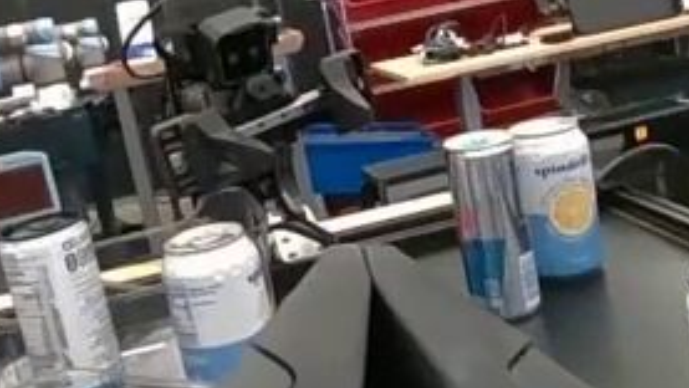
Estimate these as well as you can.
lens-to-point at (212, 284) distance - 0.51 meters
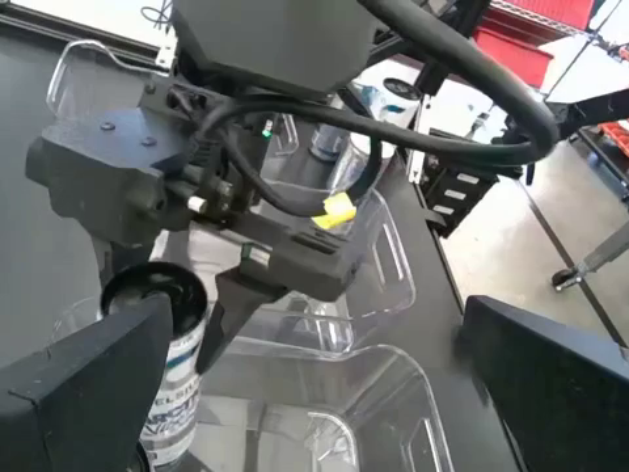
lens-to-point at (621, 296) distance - 2.38 meters
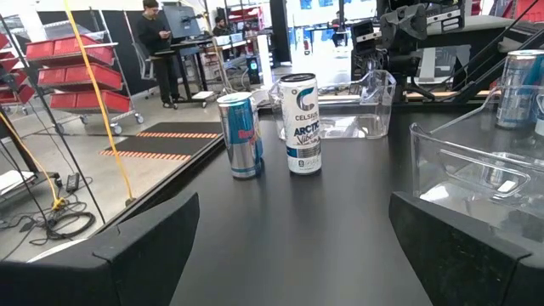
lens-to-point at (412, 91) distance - 0.71 meters
